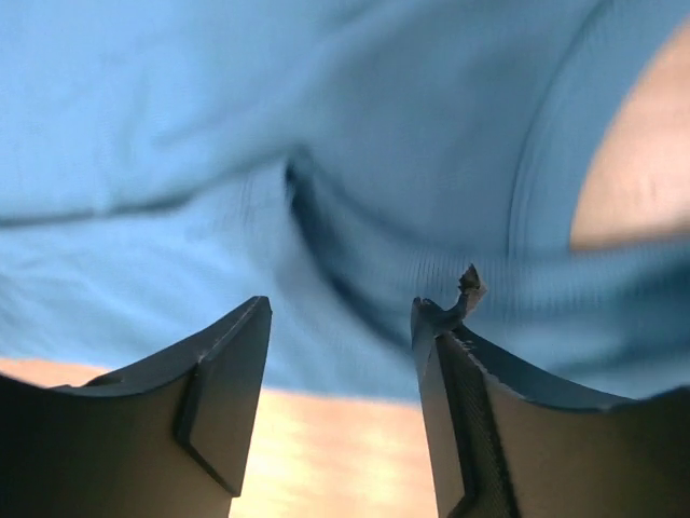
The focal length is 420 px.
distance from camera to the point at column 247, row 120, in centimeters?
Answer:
The camera is 16.5 centimeters from the point at column 247, row 120.
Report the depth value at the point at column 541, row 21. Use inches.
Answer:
Around 4.6 inches.
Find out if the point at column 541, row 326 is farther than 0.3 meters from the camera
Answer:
No
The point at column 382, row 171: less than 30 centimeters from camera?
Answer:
Yes
